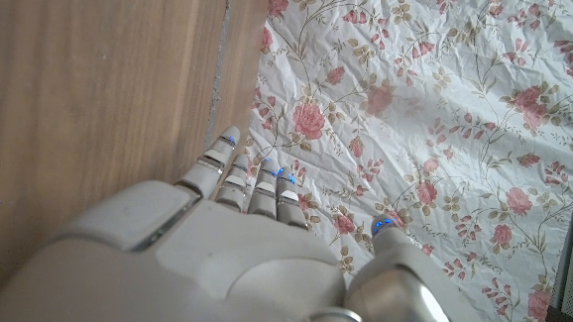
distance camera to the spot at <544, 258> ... 54.6 centimeters
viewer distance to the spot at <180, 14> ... 16.9 centimeters
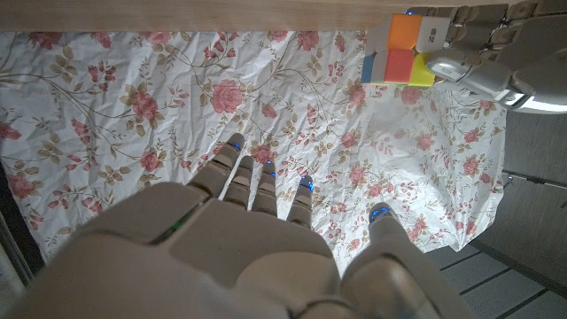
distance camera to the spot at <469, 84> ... 16.2 centimeters
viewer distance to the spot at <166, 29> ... 43.6 centimeters
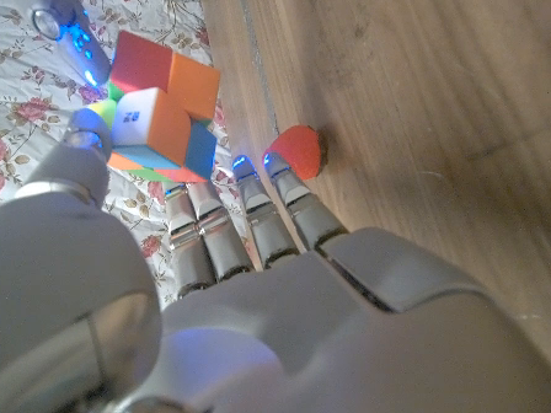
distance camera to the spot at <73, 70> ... 52.8 centimeters
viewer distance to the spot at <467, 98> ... 12.2 centimeters
